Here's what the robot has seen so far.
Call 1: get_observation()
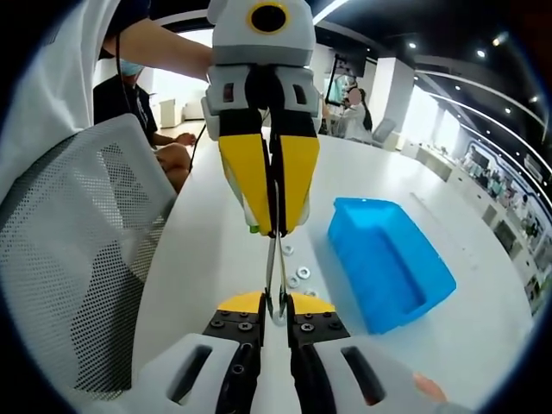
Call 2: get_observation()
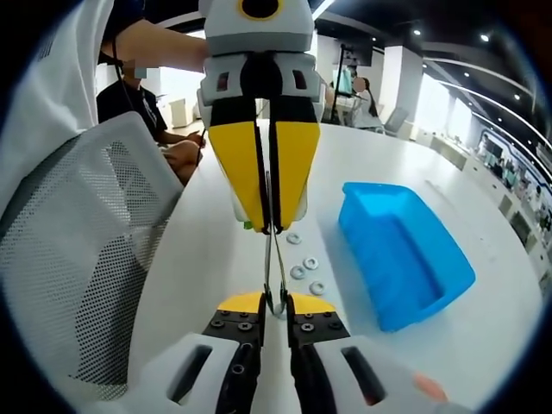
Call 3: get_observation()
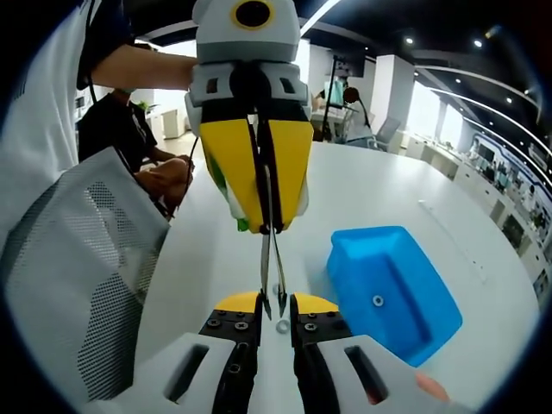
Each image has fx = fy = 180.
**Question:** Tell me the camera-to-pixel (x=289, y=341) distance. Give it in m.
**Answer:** 0.142

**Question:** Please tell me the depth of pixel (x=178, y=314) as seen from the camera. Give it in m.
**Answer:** 0.147

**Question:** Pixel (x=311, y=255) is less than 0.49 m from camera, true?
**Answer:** yes

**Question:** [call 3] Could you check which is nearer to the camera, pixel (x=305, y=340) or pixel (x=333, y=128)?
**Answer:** pixel (x=305, y=340)

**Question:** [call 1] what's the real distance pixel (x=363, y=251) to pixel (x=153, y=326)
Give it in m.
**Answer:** 0.212

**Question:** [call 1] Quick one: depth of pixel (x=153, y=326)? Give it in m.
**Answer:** 0.109

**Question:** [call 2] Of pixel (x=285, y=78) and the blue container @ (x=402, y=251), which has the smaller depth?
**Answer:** pixel (x=285, y=78)

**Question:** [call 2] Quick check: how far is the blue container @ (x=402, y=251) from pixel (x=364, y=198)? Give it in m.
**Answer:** 0.086

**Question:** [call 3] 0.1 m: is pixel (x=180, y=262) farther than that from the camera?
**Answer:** yes

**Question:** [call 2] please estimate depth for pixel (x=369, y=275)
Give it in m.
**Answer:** 0.153

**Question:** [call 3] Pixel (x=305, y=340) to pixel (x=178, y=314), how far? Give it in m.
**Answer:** 0.153

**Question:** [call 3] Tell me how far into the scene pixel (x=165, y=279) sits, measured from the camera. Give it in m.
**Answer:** 0.178

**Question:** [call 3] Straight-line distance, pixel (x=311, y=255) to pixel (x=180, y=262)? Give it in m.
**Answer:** 0.171

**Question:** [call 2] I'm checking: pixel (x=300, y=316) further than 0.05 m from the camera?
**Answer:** yes

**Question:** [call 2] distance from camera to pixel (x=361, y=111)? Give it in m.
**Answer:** 1.782

